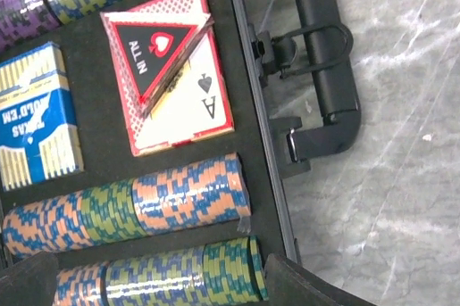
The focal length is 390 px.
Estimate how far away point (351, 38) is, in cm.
23.6
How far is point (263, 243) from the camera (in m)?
0.232
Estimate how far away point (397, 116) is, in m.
0.252
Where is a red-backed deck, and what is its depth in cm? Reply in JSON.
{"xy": [195, 111], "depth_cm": 23.2}
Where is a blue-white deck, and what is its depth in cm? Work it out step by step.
Location: (31, 116)
Opposite edges: (20, 55), (44, 180)
Size in the image = √((44 - 20)² + (180 - 55)²) = 127 px
Actual size ≈ 9.0 cm
Depth = focal length · actual size / size in the image = 390 · 9.0 / 127 = 27.6 cm
